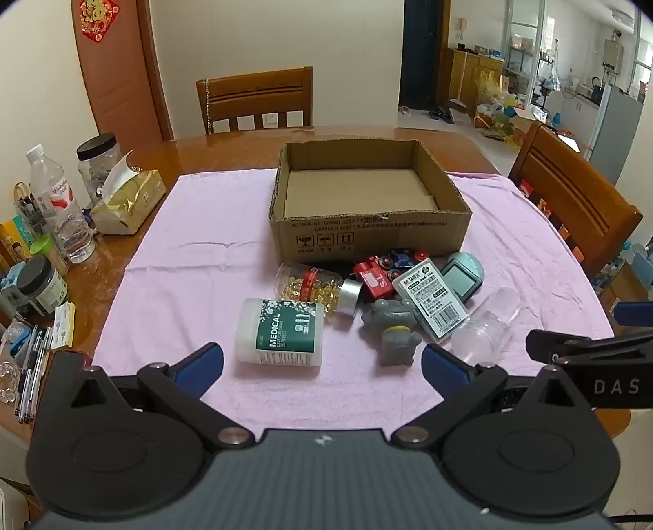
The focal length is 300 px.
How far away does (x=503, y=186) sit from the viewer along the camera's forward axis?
1.742 ft

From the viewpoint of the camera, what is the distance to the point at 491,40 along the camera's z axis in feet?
8.68

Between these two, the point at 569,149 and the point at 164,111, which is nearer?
the point at 569,149

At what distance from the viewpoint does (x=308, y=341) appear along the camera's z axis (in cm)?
27.4

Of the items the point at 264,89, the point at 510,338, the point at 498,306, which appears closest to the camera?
the point at 510,338

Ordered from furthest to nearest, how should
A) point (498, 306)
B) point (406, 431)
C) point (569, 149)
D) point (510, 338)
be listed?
1. point (569, 149)
2. point (498, 306)
3. point (510, 338)
4. point (406, 431)

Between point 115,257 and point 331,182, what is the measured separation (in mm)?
390

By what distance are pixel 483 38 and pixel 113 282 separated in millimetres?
4542

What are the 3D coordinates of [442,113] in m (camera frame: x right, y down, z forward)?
(1.443, -1.932, 3.099)

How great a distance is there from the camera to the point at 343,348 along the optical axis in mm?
313

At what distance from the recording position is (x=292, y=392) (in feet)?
0.92

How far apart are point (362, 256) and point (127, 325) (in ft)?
1.04

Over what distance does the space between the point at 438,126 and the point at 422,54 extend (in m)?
1.29

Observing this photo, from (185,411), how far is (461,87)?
164.06 inches

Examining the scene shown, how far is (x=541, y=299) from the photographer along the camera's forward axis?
0.34 meters

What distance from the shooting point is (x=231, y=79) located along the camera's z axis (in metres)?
0.82

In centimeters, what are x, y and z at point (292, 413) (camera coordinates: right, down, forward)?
(-2.8, 13.1, 26.5)

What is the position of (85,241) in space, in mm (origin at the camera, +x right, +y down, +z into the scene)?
(-410, -56, 404)

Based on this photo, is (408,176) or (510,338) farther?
(408,176)

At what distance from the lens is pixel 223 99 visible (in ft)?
2.78

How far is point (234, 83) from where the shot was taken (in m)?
0.83

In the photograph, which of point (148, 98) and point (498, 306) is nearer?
point (498, 306)

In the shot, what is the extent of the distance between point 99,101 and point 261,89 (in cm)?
120.9
